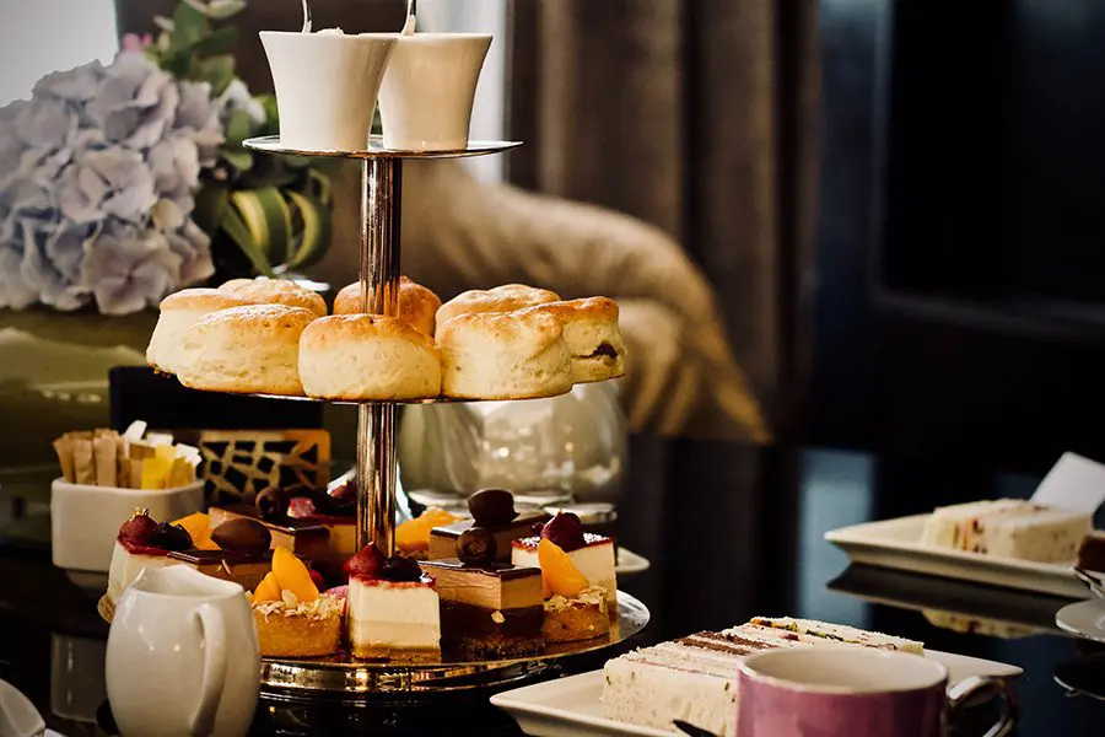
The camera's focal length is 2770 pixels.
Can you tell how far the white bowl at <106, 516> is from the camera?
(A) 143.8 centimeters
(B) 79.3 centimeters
A
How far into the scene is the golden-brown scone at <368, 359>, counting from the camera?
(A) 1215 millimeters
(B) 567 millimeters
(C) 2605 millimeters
A
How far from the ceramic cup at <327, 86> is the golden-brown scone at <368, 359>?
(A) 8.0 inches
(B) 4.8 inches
B
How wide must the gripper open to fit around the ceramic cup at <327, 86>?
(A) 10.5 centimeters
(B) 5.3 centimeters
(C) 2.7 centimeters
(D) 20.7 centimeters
B
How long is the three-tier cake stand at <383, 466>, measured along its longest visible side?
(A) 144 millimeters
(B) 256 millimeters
B
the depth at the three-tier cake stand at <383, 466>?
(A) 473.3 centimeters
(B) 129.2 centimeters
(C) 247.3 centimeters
B
